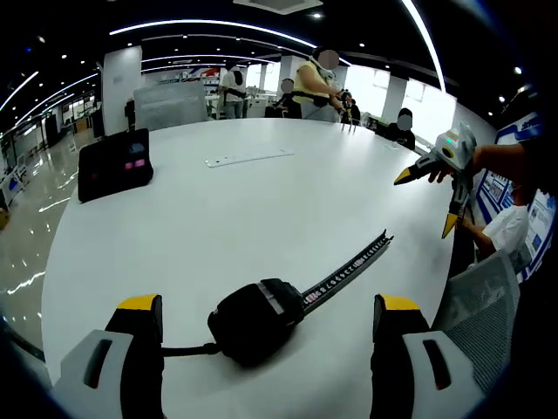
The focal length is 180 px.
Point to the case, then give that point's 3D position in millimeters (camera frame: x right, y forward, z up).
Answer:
[258,319], at (-11, 113, -74)

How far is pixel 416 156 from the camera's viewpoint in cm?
121.0

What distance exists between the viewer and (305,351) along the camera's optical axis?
6.40 inches

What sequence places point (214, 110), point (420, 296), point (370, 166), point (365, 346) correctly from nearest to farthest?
point (365, 346), point (420, 296), point (370, 166), point (214, 110)

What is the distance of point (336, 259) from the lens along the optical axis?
277mm

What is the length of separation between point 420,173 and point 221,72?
736.6cm

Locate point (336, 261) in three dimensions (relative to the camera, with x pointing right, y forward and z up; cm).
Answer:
(9.9, 27.4, -7.7)

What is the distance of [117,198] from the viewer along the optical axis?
0.312 meters

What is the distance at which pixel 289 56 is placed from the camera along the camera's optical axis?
469.8cm

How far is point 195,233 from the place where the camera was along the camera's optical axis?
0.907 ft

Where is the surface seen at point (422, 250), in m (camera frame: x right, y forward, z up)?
(0.329, 0.306, -0.083)

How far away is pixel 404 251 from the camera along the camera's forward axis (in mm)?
300

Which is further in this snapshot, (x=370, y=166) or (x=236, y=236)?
(x=370, y=166)

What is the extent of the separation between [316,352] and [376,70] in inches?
257.42

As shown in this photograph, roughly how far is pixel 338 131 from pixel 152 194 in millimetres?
1215

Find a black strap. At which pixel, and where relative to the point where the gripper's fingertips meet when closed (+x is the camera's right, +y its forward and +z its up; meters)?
(184, 351), offset (-0.099, 0.020, -0.087)

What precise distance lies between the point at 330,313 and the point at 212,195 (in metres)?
0.304

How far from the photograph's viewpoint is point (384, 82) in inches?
147.25

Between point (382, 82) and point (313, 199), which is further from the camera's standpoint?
point (382, 82)
